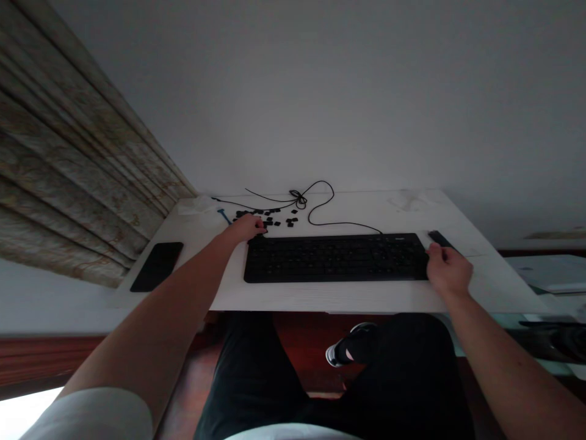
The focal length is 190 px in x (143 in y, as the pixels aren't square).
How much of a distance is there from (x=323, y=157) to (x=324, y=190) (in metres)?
0.139

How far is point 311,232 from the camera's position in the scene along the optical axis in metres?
0.508

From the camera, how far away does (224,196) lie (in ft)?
2.097

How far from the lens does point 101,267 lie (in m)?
0.408

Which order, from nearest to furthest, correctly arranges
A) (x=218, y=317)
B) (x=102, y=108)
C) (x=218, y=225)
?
(x=102, y=108) → (x=218, y=225) → (x=218, y=317)

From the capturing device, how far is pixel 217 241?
14.70 inches

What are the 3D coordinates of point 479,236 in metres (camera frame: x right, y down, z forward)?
(0.452, 0.052, 0.476)

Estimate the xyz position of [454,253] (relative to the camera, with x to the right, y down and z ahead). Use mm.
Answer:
(328, 89, 398)

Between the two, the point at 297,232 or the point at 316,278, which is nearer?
the point at 316,278

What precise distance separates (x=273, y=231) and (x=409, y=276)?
34.4cm

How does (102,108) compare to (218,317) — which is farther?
(218,317)

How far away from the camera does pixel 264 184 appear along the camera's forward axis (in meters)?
0.630

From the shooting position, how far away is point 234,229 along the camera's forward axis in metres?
0.418

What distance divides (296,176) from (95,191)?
48.5 centimetres

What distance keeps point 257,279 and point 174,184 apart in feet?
1.520

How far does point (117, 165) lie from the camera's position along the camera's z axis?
408 millimetres

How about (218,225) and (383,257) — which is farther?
(218,225)

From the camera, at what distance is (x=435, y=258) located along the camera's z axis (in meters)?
0.396

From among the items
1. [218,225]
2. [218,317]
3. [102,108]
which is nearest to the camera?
[102,108]

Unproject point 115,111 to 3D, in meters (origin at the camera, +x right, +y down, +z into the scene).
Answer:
(-0.355, -0.289, 0.370)

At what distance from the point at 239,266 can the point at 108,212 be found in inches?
12.44

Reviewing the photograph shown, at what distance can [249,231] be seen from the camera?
0.458m

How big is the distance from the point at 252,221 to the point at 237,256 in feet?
0.406
